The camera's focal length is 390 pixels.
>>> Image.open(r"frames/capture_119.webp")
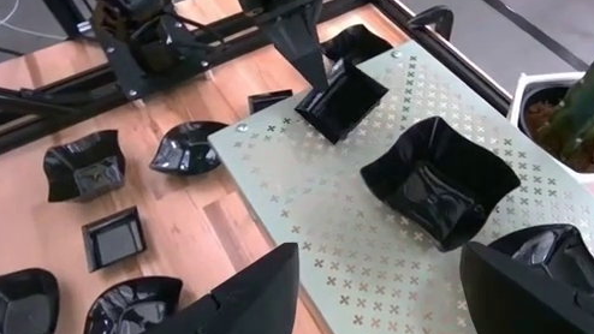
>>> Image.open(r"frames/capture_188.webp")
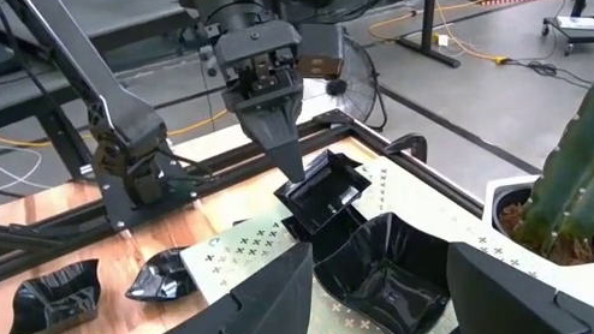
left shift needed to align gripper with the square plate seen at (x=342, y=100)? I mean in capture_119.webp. Yes.
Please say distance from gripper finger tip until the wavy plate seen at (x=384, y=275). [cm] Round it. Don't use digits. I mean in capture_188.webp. Nineteen centimetres.
